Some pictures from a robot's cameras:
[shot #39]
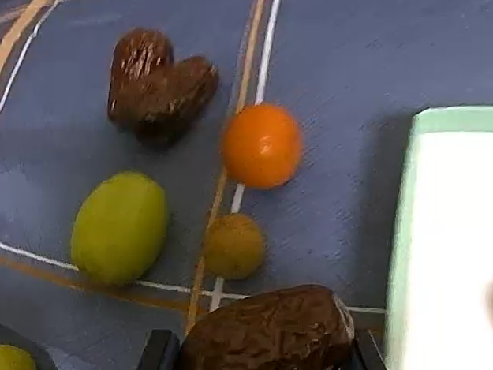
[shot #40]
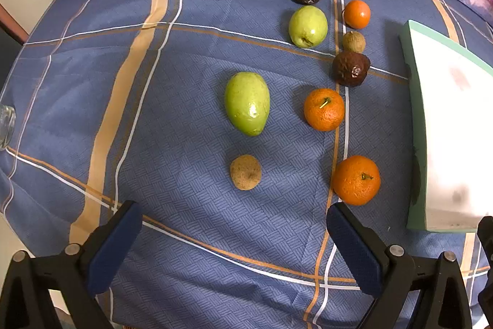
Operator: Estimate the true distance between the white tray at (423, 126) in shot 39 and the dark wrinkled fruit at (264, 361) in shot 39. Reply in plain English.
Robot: Approximately 11 centimeters.
